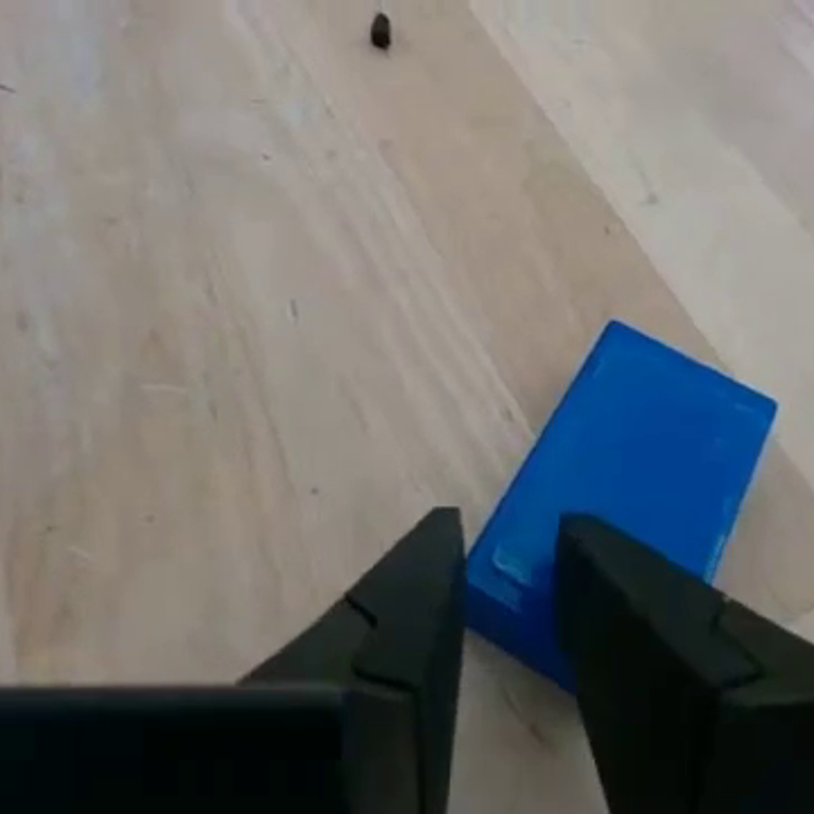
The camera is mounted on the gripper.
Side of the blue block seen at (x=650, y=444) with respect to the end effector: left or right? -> right
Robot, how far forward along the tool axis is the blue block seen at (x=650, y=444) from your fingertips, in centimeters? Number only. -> 0.6
